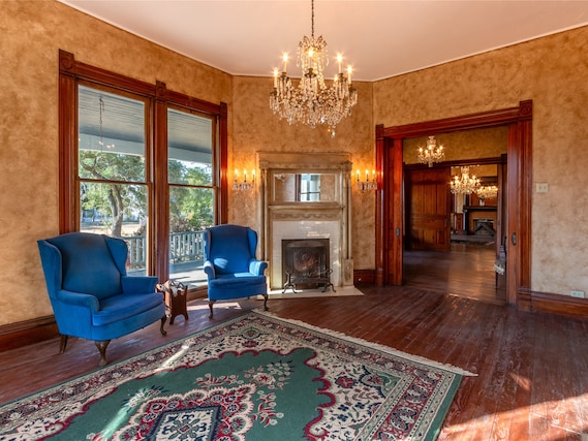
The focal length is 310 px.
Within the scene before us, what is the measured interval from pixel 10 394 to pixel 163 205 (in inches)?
103

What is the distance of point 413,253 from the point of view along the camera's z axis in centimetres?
955

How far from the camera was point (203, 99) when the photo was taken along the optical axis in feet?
16.2

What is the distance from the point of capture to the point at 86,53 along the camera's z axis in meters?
3.70

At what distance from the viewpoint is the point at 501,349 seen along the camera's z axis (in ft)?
9.60

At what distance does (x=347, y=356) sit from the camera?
280 cm

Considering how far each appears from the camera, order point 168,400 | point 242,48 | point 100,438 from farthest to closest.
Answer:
1. point 242,48
2. point 168,400
3. point 100,438

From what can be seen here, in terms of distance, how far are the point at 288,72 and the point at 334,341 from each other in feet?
14.0

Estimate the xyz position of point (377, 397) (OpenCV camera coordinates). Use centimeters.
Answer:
(60, 127, 219)

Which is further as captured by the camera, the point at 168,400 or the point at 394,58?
the point at 394,58

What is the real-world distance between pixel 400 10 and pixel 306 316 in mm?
3830

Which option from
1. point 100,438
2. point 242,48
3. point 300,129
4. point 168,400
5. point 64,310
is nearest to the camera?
point 100,438

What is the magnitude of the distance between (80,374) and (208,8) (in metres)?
3.92

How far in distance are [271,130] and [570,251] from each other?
4639 mm

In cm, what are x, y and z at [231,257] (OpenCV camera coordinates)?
(-91, 55, 456)

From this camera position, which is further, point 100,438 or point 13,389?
point 13,389

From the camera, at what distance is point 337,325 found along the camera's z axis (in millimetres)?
3593

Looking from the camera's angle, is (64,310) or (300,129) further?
(300,129)

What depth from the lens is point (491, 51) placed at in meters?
4.36

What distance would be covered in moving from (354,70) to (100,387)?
207 inches

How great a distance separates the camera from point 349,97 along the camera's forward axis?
310 centimetres

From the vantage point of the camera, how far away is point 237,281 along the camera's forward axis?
13.2 ft

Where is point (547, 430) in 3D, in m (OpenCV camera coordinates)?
(1.55, 1.28, 1.83)
